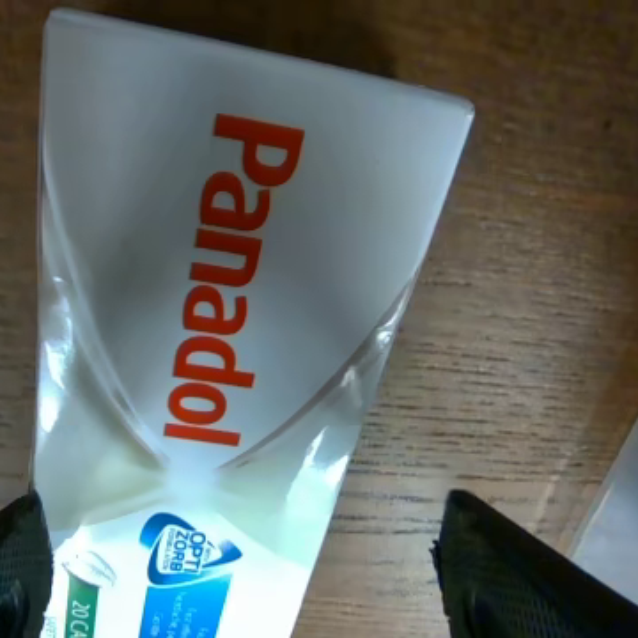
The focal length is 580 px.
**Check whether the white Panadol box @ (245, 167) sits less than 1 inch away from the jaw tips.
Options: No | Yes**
No

